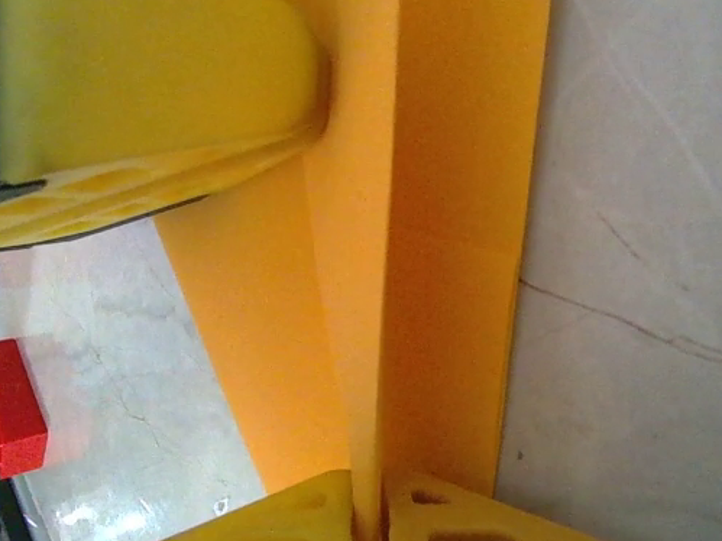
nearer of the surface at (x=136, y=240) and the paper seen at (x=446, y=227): paper seen at (x=446, y=227)
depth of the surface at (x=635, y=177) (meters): 0.06
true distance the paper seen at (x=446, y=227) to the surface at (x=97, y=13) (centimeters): 5
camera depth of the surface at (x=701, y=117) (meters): 0.06
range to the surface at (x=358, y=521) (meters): 0.08
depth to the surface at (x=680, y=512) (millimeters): 64
